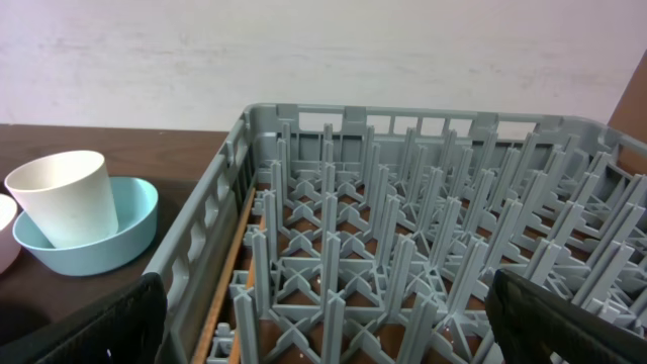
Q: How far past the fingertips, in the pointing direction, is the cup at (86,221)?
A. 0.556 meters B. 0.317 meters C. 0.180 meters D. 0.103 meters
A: C
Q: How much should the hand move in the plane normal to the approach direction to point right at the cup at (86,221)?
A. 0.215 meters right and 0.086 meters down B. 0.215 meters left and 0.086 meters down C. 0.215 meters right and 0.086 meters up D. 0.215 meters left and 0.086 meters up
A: B
